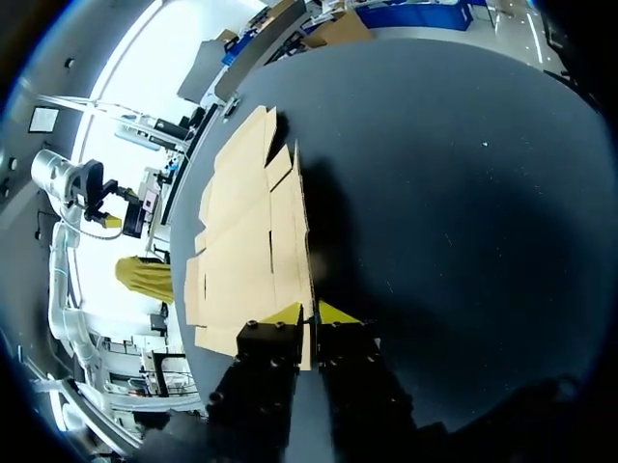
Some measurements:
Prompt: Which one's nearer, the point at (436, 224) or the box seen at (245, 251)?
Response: The point at (436, 224).

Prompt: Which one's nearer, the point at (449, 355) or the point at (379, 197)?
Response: The point at (449, 355).

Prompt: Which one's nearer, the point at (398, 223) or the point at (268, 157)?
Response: The point at (398, 223).

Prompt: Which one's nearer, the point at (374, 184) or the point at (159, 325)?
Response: The point at (374, 184).

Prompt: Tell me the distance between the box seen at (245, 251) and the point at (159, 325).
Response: Around 5366 mm.

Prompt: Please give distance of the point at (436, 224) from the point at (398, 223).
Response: Around 26 mm.

